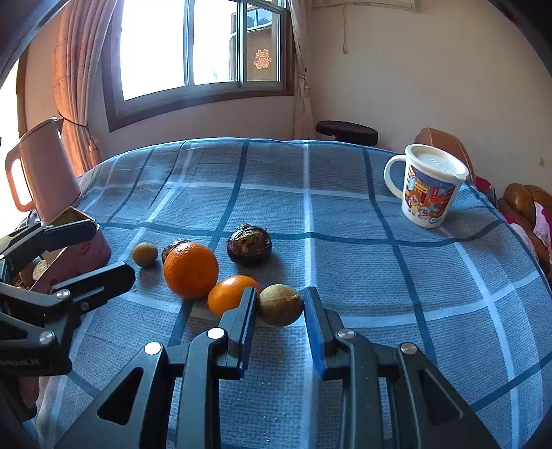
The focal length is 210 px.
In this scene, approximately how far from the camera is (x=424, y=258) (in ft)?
0.68

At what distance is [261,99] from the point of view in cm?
161.8

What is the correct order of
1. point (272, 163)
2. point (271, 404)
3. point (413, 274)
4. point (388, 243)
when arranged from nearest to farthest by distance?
point (271, 404) → point (413, 274) → point (388, 243) → point (272, 163)

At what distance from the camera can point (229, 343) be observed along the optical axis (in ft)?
0.24

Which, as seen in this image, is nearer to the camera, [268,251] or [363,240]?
[268,251]

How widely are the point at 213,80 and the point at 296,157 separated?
1.52 metres

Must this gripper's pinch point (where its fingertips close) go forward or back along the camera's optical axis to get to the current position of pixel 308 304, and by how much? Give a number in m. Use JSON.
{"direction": "back", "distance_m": 0.025}

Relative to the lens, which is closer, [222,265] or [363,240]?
[222,265]

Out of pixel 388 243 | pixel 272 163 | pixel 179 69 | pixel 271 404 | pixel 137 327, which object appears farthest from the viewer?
pixel 179 69

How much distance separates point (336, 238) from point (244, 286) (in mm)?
129

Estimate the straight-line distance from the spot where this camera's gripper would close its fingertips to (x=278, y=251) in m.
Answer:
0.09

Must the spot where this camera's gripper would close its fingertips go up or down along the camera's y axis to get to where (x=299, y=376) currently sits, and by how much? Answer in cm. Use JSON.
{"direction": "down", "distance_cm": 5.6}

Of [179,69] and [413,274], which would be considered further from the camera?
[179,69]

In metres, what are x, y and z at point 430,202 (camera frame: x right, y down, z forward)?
(0.199, -0.047, 0.223)

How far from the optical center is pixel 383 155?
0.32 m

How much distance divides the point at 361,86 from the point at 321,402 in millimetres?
2491

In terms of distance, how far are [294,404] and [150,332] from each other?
125 mm

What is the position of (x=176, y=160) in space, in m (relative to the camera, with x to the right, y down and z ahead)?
(-0.189, -0.143, 0.343)

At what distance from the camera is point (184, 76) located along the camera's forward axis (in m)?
1.03

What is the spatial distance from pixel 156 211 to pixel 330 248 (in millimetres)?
236

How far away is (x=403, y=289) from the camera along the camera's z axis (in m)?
0.18

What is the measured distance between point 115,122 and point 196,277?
1.22 meters

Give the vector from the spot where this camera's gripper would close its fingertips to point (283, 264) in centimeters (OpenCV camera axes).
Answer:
(0.3, -1.1, 7.3)

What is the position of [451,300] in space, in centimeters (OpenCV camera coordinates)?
(17.8, 6.4, 15.7)

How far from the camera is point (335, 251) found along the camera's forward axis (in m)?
0.21

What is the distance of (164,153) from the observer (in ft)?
1.15

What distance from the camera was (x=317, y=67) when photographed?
181.1cm
